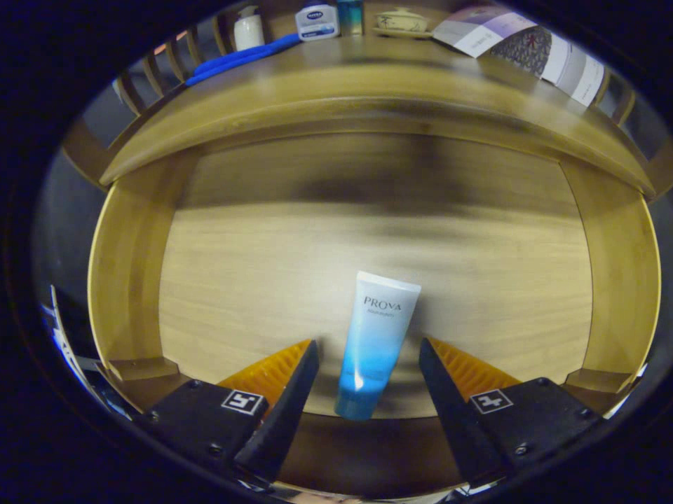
<question>Give me the depth of the spot at pixel (242, 271).
A) 188 mm
B) 50 mm
C) 97 mm</question>
<answer>A</answer>
<question>Please tell me the depth of the spot at pixel (337, 305) as seen from the camera.
A) 281 mm
B) 103 mm
C) 170 mm</question>
<answer>C</answer>
<question>Find the real distance, not the image one, between the spot at pixel (371, 209) and the spot at pixel (232, 345).
A) 325 mm
B) 185 mm</question>
<answer>B</answer>
<question>What is the Euclidean distance between the spot at pixel (337, 305) and the spot at pixel (322, 141)?
A) 902 mm
B) 535 mm
C) 318 mm
D) 189 mm</question>
<answer>D</answer>
<question>How far is the spot at pixel (322, 174) from the spot at pixel (380, 170)?
A) 27 mm
B) 54 mm
C) 107 mm
D) 14 mm</question>
<answer>B</answer>
<question>Depth of the spot at pixel (371, 209) from the viewer?
A) 326 mm
B) 186 mm</question>
<answer>B</answer>
<question>Need depth of the spot at pixel (232, 345) from the camera.
A) 116 mm
B) 249 mm
C) 170 mm</question>
<answer>C</answer>
<question>Depth to the spot at pixel (322, 174), please.
A) 430 mm
B) 203 mm</question>
<answer>B</answer>
